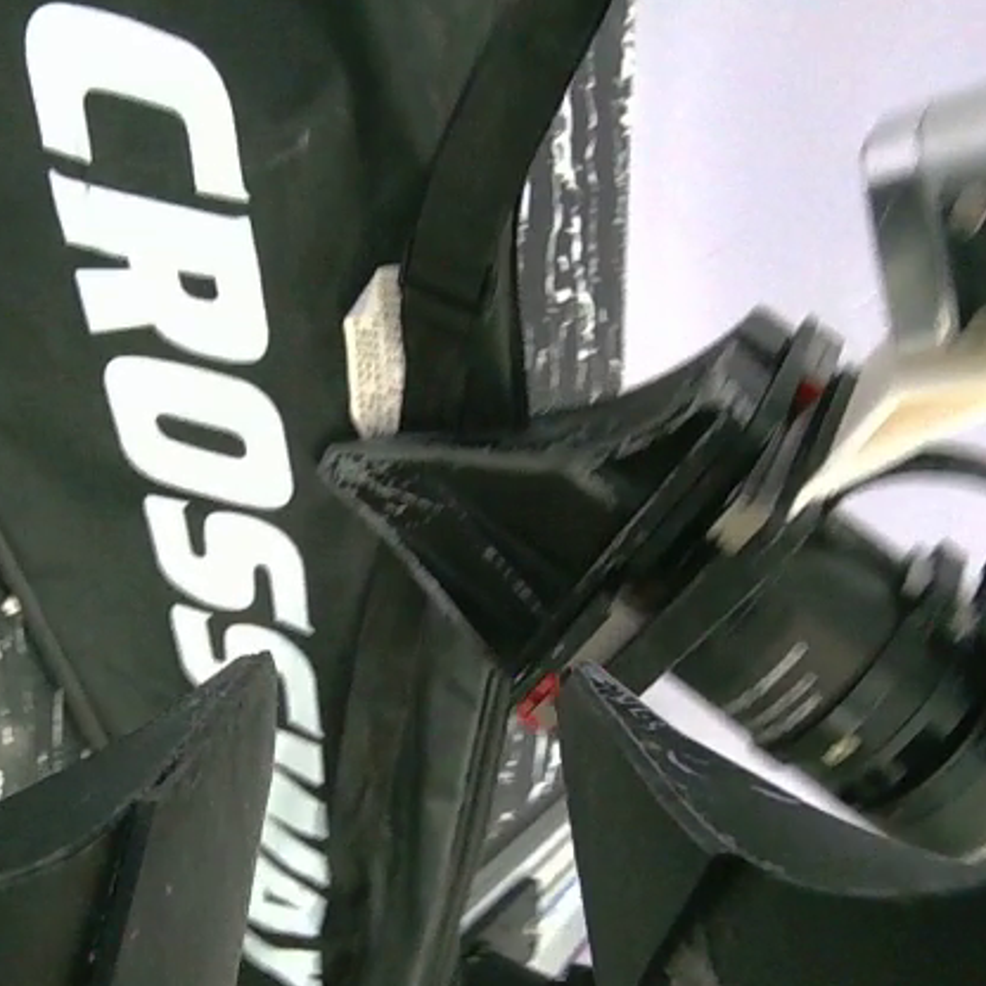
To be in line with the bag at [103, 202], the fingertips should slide 0.080 metres to the left.
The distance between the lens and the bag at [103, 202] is 0.230 metres.
